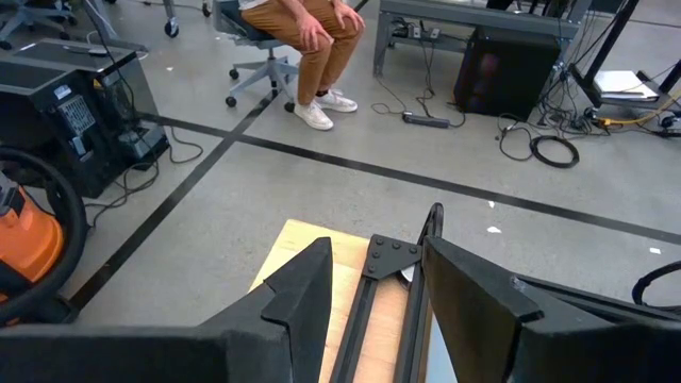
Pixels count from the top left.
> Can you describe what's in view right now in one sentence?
Beyond my black gripper jaws and a light wooden board is a grey floor with someone in brown trousers and white shoes sitting on a wheeled chair, surrounded by black boxes of equipment, loose cables and something orange at the left edge.
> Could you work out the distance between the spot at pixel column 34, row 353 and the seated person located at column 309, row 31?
Measured in 3D, the distance from the spot at pixel column 34, row 353 to the seated person located at column 309, row 31 is 167 centimeters.
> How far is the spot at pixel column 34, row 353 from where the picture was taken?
Seen from the camera, the spot at pixel column 34, row 353 lies at a depth of 4 centimeters.
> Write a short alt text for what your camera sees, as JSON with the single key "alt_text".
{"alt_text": "View past black gripper jaws toward a workshop or lab floor, with a person sitting on a wheeled chair and computer equipment and cables around."}
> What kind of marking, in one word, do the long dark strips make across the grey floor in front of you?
Lines
